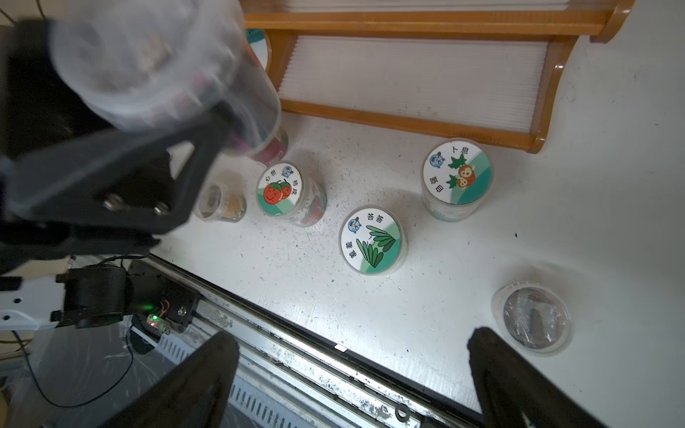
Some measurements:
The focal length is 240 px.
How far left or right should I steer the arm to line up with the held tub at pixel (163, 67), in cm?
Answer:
7.1 cm left, more or less.
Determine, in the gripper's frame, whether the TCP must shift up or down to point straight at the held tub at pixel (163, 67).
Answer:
It's up.
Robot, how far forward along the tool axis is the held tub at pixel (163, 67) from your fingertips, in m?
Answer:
Approximately 0.040 m.
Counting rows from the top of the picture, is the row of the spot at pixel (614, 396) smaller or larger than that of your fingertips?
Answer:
The row number is larger for the spot at pixel (614, 396).
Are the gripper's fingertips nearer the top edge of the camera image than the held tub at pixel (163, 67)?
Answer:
No.
